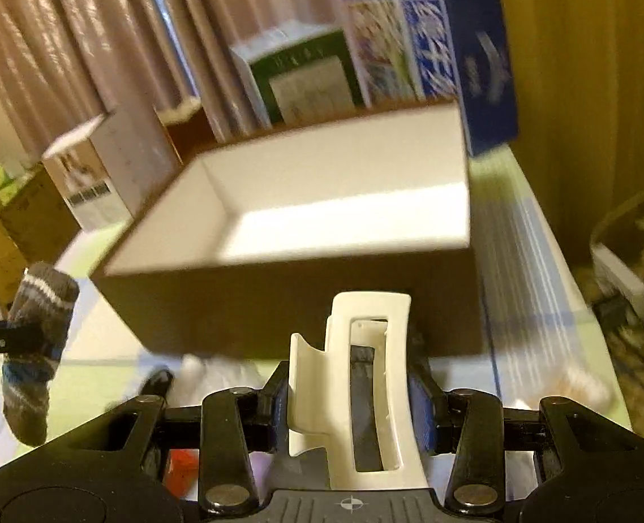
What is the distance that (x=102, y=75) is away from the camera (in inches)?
56.07

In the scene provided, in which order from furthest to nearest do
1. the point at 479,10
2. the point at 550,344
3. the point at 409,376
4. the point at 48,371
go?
the point at 479,10 > the point at 550,344 > the point at 48,371 > the point at 409,376

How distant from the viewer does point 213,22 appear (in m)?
1.319

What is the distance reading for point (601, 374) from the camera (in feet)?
0.841

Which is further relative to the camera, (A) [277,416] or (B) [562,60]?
(B) [562,60]

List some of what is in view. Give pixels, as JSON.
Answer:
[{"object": "white hair clip", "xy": [368, 389]}]

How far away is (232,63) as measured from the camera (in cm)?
143.1

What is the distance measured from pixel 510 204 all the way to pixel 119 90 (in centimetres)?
159.1

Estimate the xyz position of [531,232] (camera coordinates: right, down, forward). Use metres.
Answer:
(0.210, -0.030, 0.390)

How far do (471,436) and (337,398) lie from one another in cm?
6.0

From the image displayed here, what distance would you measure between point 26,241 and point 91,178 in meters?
0.730

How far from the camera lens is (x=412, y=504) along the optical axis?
5.4 centimetres

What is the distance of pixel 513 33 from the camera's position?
55.0cm

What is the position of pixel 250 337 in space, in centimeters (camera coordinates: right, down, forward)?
(-6.1, 6.5, 35.6)

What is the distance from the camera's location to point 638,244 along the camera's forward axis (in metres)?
0.730

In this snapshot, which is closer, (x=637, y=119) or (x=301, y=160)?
(x=301, y=160)

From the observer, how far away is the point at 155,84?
4.798ft

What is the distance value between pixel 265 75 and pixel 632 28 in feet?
2.034
